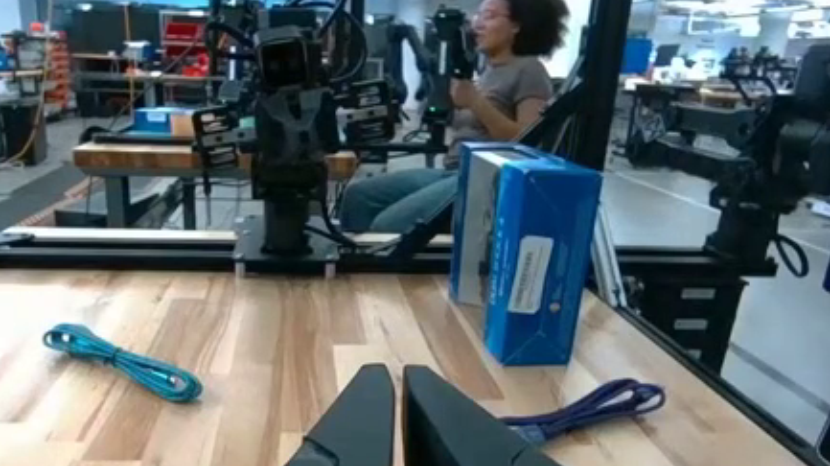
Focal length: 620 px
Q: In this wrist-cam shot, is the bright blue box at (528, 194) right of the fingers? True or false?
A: True.
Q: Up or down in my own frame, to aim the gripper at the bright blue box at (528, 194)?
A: down
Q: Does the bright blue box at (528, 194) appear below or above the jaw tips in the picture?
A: Above.
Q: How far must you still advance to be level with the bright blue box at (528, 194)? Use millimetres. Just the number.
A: 395
